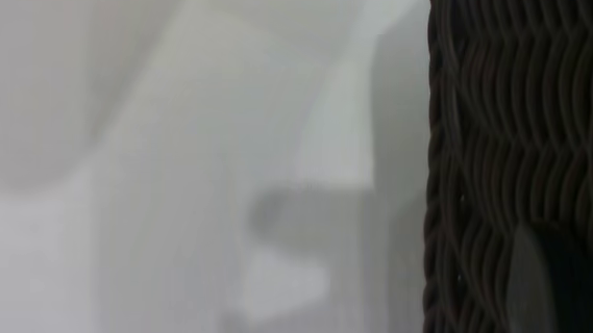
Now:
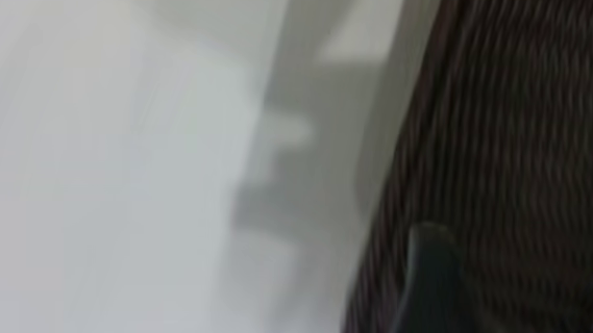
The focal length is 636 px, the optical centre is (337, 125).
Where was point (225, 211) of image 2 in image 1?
out of view
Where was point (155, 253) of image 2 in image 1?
out of view
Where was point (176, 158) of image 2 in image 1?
out of view
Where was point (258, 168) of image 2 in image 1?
out of view
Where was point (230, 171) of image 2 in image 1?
out of view
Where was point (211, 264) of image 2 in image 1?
out of view
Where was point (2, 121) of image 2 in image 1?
out of view
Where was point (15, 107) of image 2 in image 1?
out of view
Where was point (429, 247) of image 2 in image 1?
on the gripper
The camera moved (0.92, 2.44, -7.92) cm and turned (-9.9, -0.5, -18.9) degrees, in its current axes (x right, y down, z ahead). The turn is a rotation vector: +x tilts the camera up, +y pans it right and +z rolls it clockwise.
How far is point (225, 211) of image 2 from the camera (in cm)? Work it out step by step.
Match in image 1: out of view, so can't triangulate
Depth ≈ 38.0 cm
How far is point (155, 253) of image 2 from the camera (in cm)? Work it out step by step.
Match in image 1: out of view, so can't triangulate
Depth ≈ 38.3 cm
